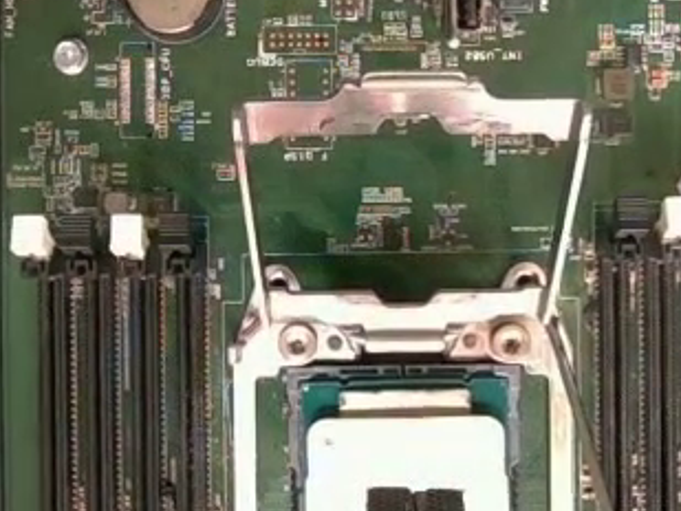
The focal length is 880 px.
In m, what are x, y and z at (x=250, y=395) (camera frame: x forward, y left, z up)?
(0.198, 0.020, -0.031)

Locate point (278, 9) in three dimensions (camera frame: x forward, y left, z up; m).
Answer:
(0.194, 0.014, 0.056)

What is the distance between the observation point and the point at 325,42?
194mm

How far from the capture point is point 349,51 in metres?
0.194

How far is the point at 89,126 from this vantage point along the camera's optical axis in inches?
7.77

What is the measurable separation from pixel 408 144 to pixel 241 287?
0.049 meters

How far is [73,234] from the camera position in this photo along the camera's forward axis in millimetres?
184

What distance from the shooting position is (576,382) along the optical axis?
19.6 centimetres

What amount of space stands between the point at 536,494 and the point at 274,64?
0.112m

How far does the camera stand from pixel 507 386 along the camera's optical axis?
0.632ft

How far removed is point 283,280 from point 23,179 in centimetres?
6.3

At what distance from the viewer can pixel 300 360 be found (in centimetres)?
19.2

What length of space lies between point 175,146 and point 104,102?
0.019 metres

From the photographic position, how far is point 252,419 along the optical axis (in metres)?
0.198

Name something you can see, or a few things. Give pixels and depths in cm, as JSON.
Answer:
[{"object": "cpu", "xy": [404, 452], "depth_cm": 19.0}, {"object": "cover", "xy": [413, 111], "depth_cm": 18.8}, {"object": "socket", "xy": [265, 349], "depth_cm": 19.7}]
